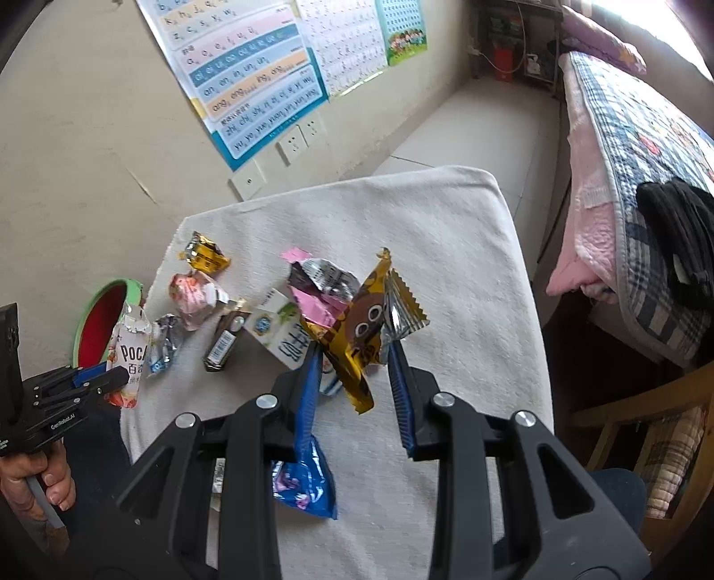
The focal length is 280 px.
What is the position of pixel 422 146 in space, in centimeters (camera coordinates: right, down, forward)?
(30.8, -61.2, 111.6)

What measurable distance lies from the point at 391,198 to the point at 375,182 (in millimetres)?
41

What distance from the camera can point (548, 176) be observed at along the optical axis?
0.88 metres

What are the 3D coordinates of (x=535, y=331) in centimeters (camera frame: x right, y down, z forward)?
(17.7, 5.0, 22.4)

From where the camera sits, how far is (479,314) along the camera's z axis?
0.25 m

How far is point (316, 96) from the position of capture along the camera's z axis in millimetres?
689

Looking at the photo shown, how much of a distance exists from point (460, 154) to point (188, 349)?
119.1cm

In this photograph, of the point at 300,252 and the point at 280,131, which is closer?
the point at 300,252

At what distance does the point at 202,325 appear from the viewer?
31.6cm

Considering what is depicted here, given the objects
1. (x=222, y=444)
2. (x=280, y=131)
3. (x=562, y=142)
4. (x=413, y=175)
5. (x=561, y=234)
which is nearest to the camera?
(x=222, y=444)

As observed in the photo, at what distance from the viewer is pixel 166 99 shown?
37.2cm

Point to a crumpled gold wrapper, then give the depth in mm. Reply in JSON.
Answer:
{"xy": [357, 330], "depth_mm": 118}

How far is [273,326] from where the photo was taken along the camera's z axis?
24.9cm

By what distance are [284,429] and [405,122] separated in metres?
1.34

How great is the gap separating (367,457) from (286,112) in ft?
2.58

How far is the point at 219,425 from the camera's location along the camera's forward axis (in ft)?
0.22

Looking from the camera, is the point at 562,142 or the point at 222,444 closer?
the point at 222,444

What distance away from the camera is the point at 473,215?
0.31 metres
